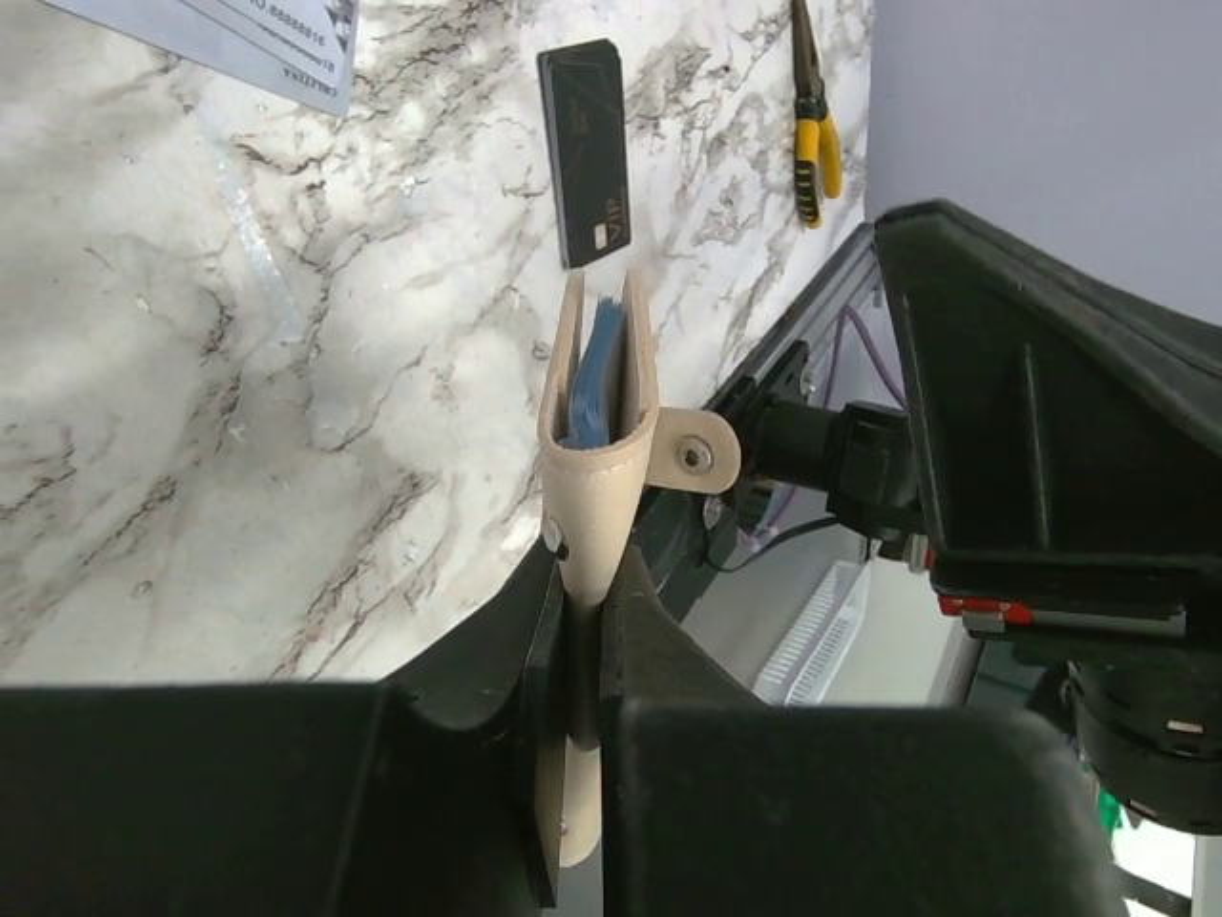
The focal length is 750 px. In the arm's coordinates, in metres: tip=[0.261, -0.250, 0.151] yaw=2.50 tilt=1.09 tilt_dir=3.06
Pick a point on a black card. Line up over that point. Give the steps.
Black card: at (583, 77)
Going straight down, the gripper lands at: (198, 441)
Gap right in the picture ≈ 0.188 m
Gap up in the picture ≈ 0.109 m
Picture right, in the arm's axes = (cos(yaw), sin(yaw)) = (cos(2.50), sin(2.50)) = (-0.801, 0.598)
Picture up, in the arm's axes = (-sin(yaw), cos(yaw)) = (-0.598, -0.801)
Move = gap right × picture right + gap up × picture up = 0.188 × (-0.801, 0.598) + 0.109 × (-0.598, -0.801) = (-0.216, 0.025) m
New position = tip + move = (0.261, -0.250) + (-0.216, 0.025) = (0.045, -0.225) m
Distance to move = √((-0.216)² + 0.025²) = 0.217 m
Lined up before the move (within 0.02 m)? 0.217 ≥ 0.02, so no
